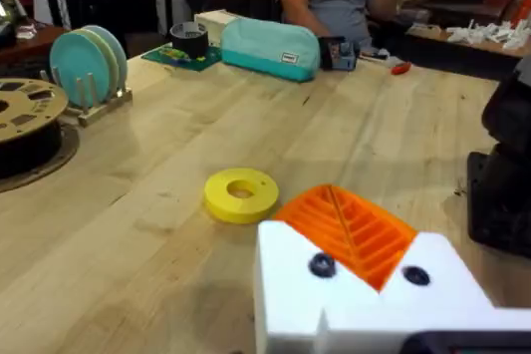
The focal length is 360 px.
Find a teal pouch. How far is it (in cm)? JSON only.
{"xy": [271, 48], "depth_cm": 76.1}
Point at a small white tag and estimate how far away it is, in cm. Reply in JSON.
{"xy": [289, 58], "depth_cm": 74.8}
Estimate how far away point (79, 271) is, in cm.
34.6
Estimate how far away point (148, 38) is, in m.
2.49
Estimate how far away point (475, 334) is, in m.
0.08
